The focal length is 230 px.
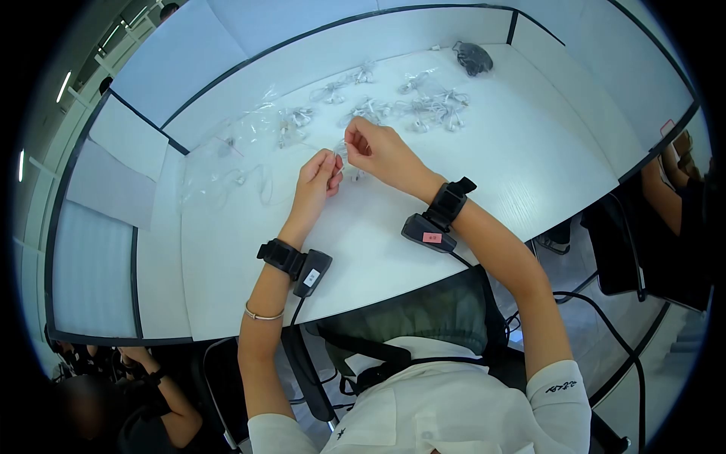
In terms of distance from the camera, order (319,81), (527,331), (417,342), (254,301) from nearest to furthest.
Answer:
(527,331) < (254,301) < (417,342) < (319,81)

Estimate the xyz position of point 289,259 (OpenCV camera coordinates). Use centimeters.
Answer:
(-10.1, 4.4, 29.0)

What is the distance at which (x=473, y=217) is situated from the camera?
0.267m

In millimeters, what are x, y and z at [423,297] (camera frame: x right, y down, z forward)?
(107, 134, 415)

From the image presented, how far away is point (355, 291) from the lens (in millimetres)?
318

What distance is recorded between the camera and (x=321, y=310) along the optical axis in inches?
12.45

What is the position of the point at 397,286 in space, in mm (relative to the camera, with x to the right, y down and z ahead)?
(42, 85, 315)

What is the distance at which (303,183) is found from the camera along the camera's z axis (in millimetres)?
296

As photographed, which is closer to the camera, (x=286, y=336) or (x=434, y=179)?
(x=434, y=179)

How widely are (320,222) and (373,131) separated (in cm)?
15.5

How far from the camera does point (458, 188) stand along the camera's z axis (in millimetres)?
263

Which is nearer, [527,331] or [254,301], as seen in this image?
[527,331]

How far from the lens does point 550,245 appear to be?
712 mm

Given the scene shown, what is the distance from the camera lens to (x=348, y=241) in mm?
335

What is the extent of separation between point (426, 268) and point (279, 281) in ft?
0.676

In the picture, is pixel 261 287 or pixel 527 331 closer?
pixel 527 331

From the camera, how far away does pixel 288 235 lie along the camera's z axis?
0.293 meters

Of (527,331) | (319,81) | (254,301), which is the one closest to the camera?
(527,331)

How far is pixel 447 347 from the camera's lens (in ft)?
1.123

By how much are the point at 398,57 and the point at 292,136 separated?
1.000ft

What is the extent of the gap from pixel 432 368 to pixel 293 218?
0.300 meters

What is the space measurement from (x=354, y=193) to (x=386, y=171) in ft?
0.272

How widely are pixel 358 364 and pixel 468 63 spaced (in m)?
0.652
